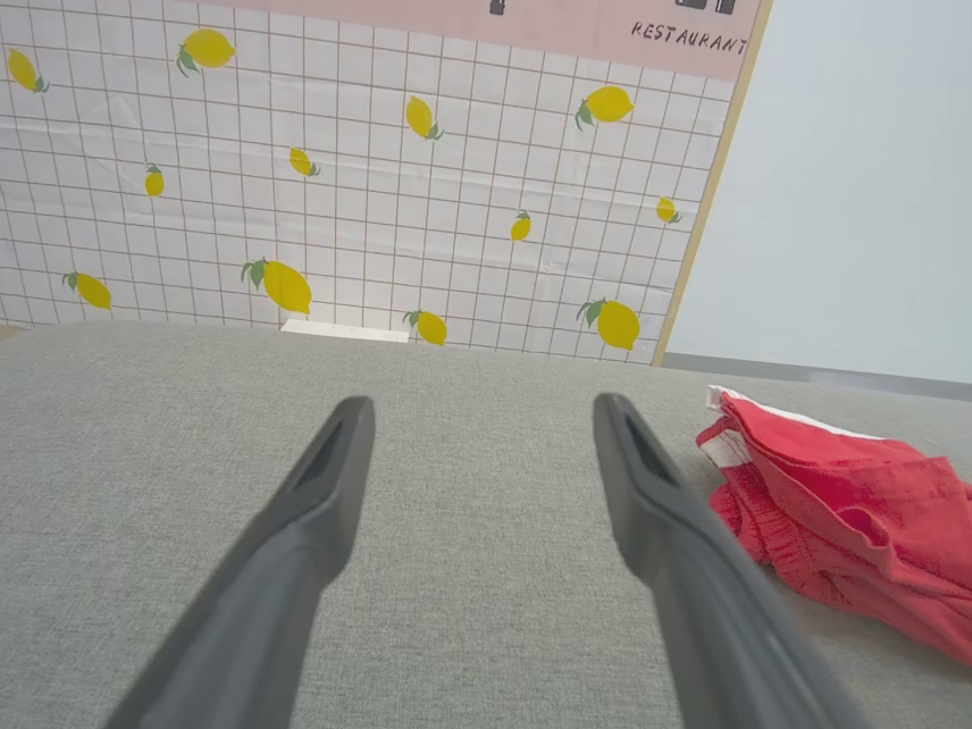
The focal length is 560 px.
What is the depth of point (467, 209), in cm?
89.9
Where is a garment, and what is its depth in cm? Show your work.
Position in the image: (853, 511)
Opposite edges: (868, 614), (934, 457)
Apparent span = √((934 - 868)² + (614 - 457)²) = 170 px
Real span ≈ 7.8 cm
Depth = focal length × real span / apparent span = 560 × 7.8 / 170 = 25.7 cm
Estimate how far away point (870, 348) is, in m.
1.216
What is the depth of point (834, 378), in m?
1.247
